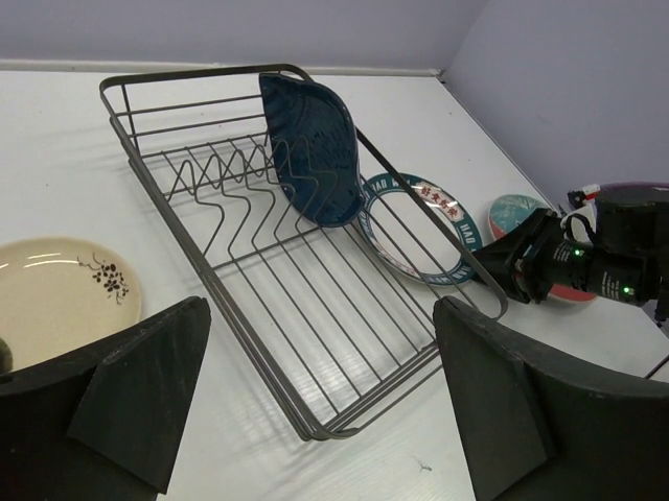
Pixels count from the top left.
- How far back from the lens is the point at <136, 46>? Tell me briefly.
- Maybe 59.4cm.
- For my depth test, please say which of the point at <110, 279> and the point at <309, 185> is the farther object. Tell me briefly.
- Looks like the point at <309, 185>.
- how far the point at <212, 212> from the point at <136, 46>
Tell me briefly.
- Approximately 31.4cm.
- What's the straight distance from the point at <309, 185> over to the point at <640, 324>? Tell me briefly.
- My estimate is 58.4cm.
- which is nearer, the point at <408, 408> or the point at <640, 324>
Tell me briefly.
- Going with the point at <408, 408>.
